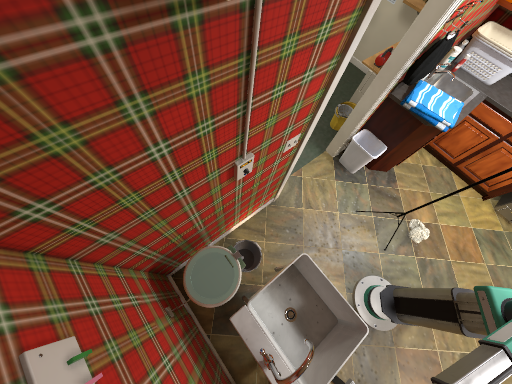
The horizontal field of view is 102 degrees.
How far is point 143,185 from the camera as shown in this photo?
2.322 feet

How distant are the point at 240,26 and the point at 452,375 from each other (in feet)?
4.46

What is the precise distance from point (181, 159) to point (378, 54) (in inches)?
95.12

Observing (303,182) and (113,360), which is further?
(303,182)

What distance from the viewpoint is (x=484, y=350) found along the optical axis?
2.713ft

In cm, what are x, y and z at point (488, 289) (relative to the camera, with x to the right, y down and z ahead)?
(118.6, 49.7, 105.1)

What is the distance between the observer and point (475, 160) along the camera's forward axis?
2538 mm

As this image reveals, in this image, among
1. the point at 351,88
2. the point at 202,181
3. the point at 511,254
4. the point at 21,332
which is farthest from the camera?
the point at 351,88

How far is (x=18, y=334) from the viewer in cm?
44.6

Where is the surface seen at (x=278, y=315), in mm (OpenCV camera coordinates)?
(157, 864, 1442)

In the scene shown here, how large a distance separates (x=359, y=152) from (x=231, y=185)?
1.81 m

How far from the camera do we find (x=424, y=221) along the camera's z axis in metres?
2.50

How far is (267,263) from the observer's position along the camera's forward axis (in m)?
2.10

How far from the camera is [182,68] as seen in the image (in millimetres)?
477

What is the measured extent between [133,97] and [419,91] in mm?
2454

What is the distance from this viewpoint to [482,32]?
2.23 meters

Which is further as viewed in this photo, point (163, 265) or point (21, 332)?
point (163, 265)

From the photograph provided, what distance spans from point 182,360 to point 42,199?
1064 mm

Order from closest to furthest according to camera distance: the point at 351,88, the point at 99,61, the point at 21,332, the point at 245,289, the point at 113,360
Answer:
1. the point at 99,61
2. the point at 21,332
3. the point at 113,360
4. the point at 245,289
5. the point at 351,88

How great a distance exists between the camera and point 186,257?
1858 mm

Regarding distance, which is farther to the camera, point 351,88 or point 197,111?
point 351,88

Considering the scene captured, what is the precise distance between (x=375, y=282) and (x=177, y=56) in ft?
8.11

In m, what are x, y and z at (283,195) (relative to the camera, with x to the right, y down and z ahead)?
(0.326, 0.041, 2.443)
